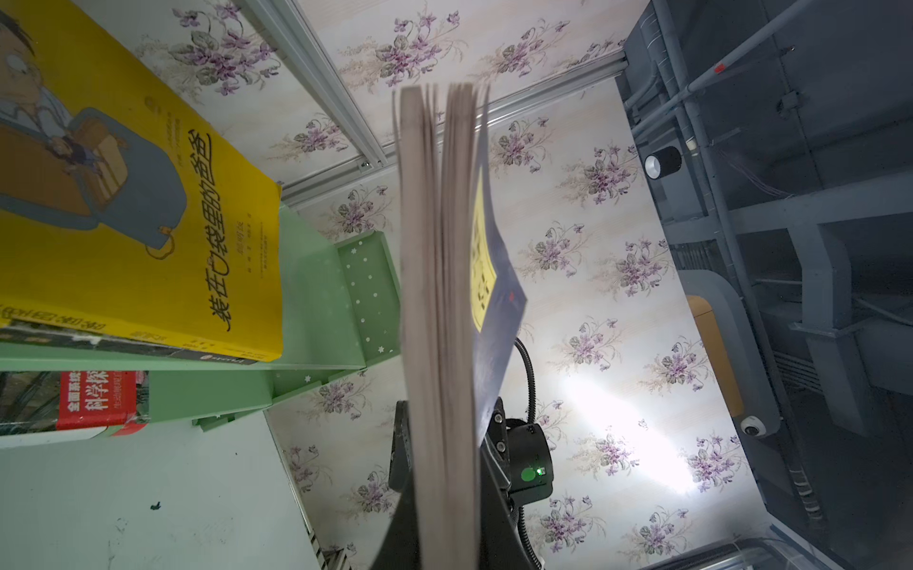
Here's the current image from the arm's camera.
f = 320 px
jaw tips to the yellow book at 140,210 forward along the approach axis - 9.3 centimetres.
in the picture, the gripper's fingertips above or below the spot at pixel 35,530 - Above.
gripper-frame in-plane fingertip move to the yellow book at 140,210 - Left 15.3 centimetres, up 4.6 centimetres.
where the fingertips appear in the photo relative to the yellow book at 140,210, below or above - Below.
